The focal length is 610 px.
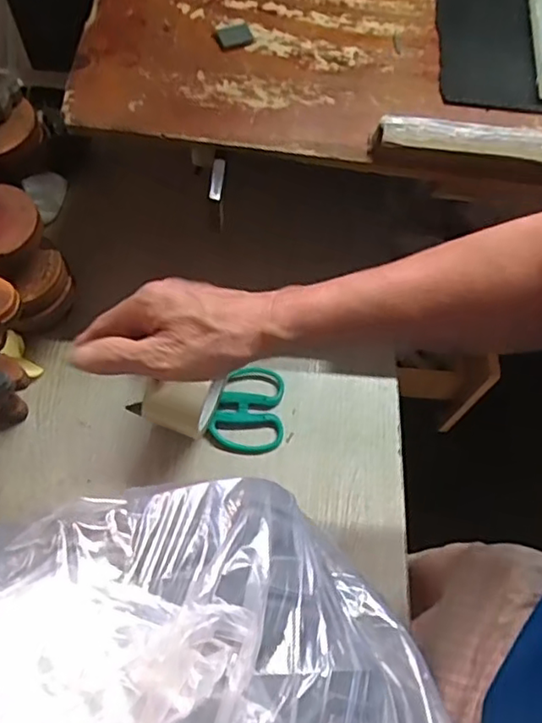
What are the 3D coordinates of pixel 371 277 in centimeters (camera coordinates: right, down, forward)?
(6.4, -5.3, 38.5)

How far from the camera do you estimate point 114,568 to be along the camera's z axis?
249mm

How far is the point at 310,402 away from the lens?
631 mm

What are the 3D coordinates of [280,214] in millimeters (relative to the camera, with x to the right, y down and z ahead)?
(12, -177, 737)

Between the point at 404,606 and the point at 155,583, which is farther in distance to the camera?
the point at 404,606

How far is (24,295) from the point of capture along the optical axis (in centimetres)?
57.2

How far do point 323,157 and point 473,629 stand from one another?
1.285ft

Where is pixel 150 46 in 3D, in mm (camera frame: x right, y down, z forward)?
(-111, -292, 570)

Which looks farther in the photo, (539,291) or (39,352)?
(39,352)

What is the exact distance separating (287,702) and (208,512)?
0.268ft

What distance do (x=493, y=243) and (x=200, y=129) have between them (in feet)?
0.918

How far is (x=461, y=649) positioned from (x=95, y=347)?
1.075 ft

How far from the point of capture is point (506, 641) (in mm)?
402

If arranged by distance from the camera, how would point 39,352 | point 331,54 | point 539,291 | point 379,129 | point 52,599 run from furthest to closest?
point 39,352
point 331,54
point 379,129
point 539,291
point 52,599

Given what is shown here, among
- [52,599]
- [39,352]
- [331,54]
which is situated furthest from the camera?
[39,352]

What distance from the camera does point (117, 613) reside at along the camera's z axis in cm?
23.8

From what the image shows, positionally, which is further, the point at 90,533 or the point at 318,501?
the point at 318,501

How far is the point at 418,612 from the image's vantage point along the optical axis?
556 millimetres

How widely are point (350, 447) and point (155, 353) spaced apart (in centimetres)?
29.5

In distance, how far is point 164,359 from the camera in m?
0.381

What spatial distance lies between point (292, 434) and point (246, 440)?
0.047 meters

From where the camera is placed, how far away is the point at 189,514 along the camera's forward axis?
27.3 centimetres

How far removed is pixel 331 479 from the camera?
1.969ft
